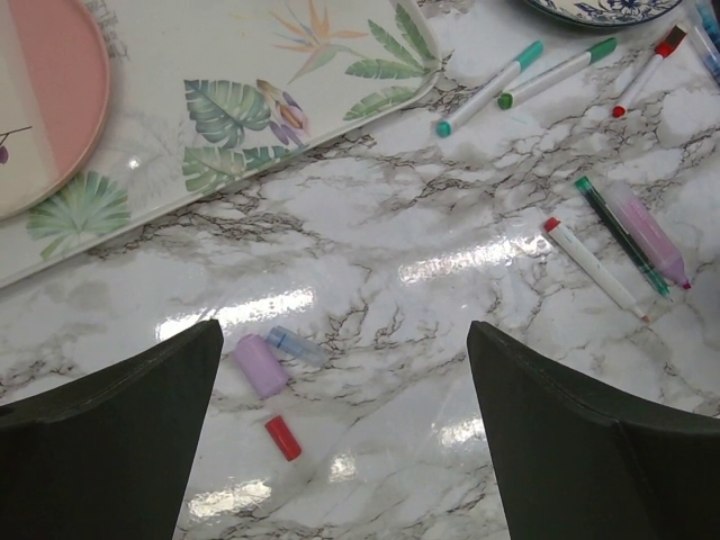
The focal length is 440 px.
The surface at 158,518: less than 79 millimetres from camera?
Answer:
no
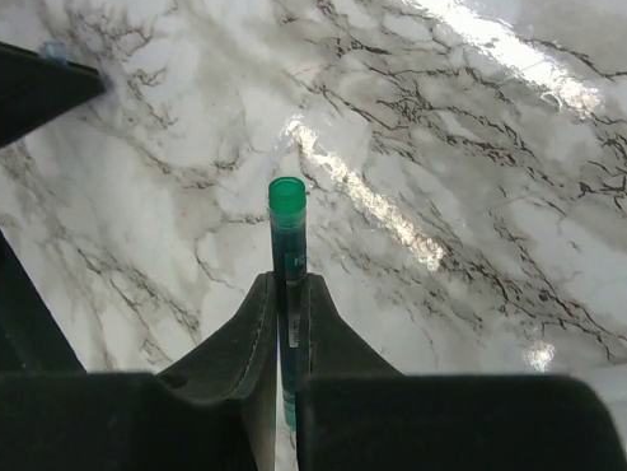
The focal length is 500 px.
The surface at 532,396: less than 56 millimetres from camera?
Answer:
yes
